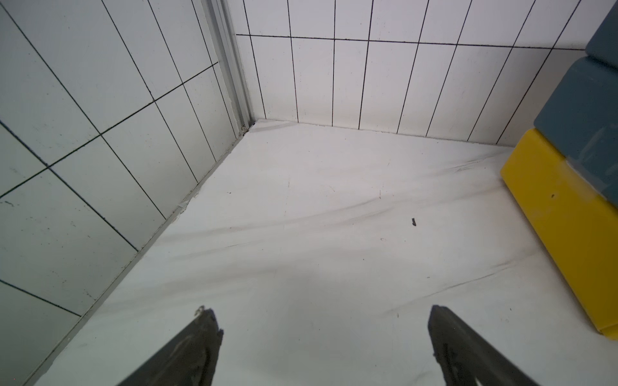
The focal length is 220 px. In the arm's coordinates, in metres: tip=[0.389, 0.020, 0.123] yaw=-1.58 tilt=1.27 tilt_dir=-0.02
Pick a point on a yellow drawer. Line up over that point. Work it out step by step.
Yellow drawer: at (562, 234)
Where the gripper would land: (316, 367)
Error right in the image: about 0.250 m
Error up in the image: about 0.095 m
Image right, in the arm's axes = (cos(yaw), sin(yaw)) = (cos(-1.58), sin(-1.58)) = (-0.009, -1.000)
Image up, in the arm's axes = (-sin(yaw), cos(yaw)) = (1.000, -0.009)
Move = error right * image right + error up * image up = 0.250 * (-0.009, -1.000) + 0.095 * (1.000, -0.009) = (0.093, -0.251) m
Target = tip + move = (0.389, 0.020) + (0.093, -0.251) = (0.482, -0.231) m
Distance to move = sqrt(0.093^2 + (-0.251)^2) = 0.268 m
Lined up before moving (within 0.02 m)? 0.268 >= 0.02, so no
